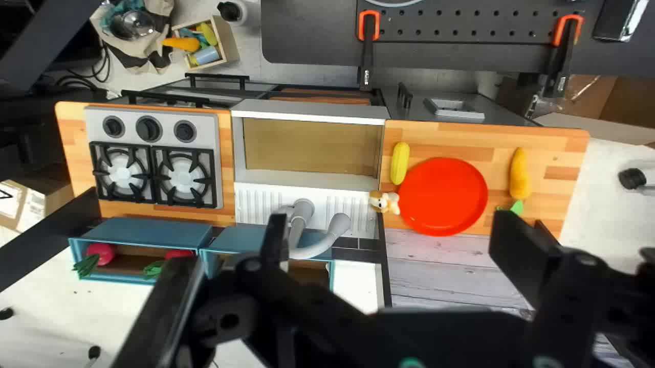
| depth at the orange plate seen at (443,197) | 31.2 inches |
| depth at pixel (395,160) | 30.6 inches |
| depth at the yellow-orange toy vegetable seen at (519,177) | 28.9 inches |
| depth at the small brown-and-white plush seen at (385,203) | 31.4 inches |
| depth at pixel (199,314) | 4.1 inches |
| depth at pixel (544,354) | 2.8 inches |
